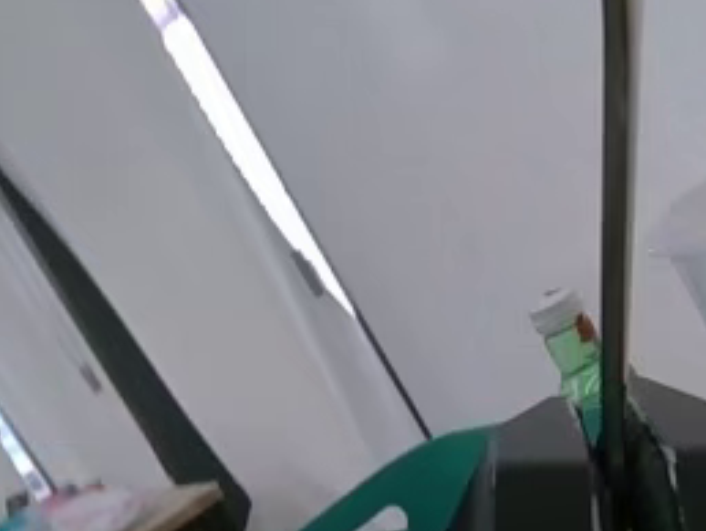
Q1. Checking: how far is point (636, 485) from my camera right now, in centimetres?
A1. It's roughly 7.5cm from the lens.

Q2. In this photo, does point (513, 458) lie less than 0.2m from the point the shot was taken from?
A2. Yes.

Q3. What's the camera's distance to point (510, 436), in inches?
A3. I'd estimate 3.0in.

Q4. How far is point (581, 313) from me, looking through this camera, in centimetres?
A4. Roughly 76.1cm from the viewpoint.

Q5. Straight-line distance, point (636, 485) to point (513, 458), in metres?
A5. Approximately 0.010m.

